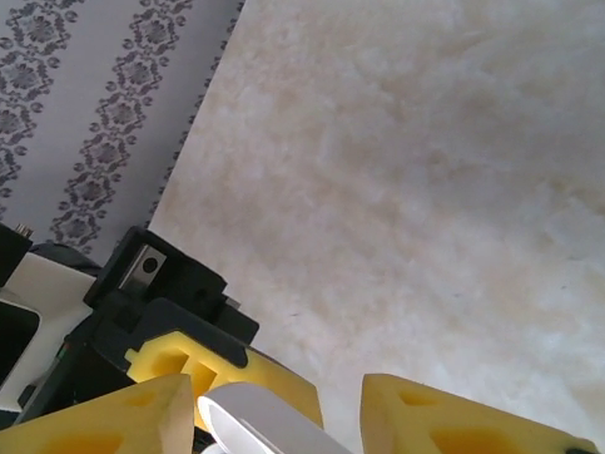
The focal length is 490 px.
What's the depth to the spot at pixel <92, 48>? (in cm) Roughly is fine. 61cm
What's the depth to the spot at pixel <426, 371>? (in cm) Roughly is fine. 38cm
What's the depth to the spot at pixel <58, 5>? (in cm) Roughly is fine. 56cm
